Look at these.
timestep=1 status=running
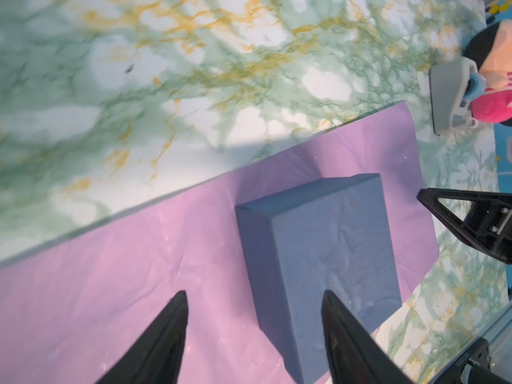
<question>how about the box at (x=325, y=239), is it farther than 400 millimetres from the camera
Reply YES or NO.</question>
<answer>NO</answer>
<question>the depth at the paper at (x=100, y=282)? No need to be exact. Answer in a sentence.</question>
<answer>Looking through the camera, the paper at (x=100, y=282) is about 171 millimetres away.</answer>
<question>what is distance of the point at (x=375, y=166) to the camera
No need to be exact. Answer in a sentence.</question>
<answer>Along the camera's viewing axis, the point at (x=375, y=166) is 318 millimetres out.</answer>
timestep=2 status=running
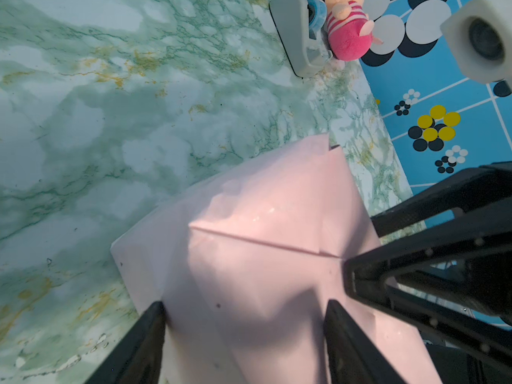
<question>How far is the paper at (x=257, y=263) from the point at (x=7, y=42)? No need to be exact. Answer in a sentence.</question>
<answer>A string stretched from the paper at (x=257, y=263) to the point at (x=7, y=42) would measure 203 millimetres.</answer>
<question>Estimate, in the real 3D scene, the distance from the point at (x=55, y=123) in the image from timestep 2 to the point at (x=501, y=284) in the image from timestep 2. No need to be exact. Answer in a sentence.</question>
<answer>The actual distance between the point at (x=55, y=123) in the image from timestep 2 and the point at (x=501, y=284) in the image from timestep 2 is close to 259 millimetres.</answer>
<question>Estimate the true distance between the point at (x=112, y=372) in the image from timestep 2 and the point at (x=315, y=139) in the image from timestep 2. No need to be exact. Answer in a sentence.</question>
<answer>From the point at (x=112, y=372) in the image from timestep 2 to the point at (x=315, y=139) in the image from timestep 2 it is 100 millimetres.</answer>
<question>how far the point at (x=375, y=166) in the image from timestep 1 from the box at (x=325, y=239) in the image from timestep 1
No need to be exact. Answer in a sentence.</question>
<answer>The distance separating the point at (x=375, y=166) in the image from timestep 1 and the box at (x=325, y=239) in the image from timestep 1 is roughly 197 millimetres.</answer>
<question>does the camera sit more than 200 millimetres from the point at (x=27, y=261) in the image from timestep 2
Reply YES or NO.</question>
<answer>NO</answer>
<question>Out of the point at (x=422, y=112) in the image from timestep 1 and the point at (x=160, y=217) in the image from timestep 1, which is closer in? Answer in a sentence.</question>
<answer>Weighing the point at (x=422, y=112) in the image from timestep 1 against the point at (x=160, y=217) in the image from timestep 1 for camera distance, the nearer is the point at (x=160, y=217) in the image from timestep 1.</answer>
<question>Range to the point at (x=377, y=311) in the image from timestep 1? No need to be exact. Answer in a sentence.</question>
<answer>The distance between the lens and the point at (x=377, y=311) in the image from timestep 1 is 208 millimetres.</answer>
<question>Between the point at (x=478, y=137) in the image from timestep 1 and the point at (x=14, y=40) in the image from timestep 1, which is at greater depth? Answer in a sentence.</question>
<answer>Of the point at (x=478, y=137) in the image from timestep 1 and the point at (x=14, y=40) in the image from timestep 1, the more remote from the camera is the point at (x=478, y=137) in the image from timestep 1.</answer>
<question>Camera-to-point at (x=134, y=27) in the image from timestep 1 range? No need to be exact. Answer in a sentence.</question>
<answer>Looking through the camera, the point at (x=134, y=27) in the image from timestep 1 is about 175 millimetres away.</answer>
